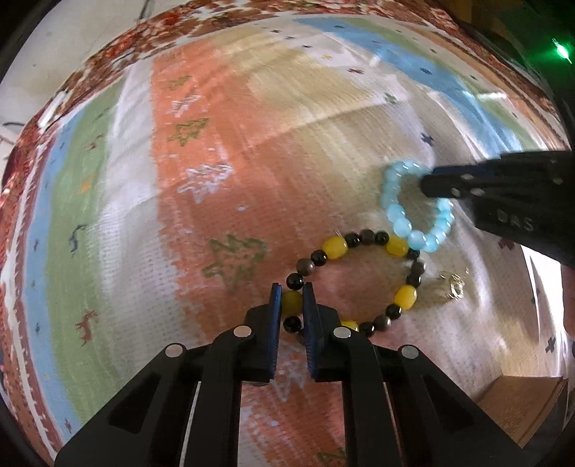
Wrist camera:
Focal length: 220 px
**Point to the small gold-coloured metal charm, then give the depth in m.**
column 454, row 287, 0.114m

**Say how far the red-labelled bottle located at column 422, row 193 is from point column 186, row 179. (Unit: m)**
I don't see the red-labelled bottle anywhere in the frame.

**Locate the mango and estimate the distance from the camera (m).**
I'd need a view that shows the mango, and this one doesn't.

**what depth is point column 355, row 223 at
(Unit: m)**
0.134m

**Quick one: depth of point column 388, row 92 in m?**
0.180m

